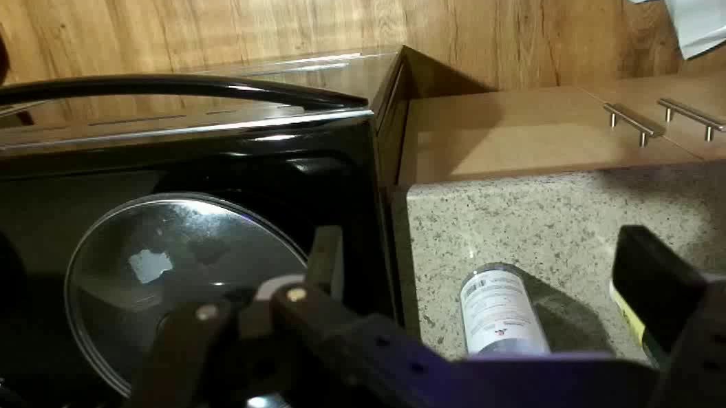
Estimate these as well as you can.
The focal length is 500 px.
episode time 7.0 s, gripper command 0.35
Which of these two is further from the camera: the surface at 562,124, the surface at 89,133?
the surface at 562,124

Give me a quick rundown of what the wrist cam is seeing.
It's a kitchen viewed from above, with a black stove on the left and a speckled countertop over light brown cabinets on the right. A round glass lid sits on the stove and a cylindrical container with a white label is on the counter. Wood-look flooring shows at the top, and dark gripper parts block some of the bottom of the view.

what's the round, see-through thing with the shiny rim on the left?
It's a glass lid on the stove.

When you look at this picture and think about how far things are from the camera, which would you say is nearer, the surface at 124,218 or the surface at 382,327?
the surface at 382,327

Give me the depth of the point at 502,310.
0.482 meters

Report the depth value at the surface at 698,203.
0.533 meters

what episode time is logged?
The logged episode time is 7.0 s.

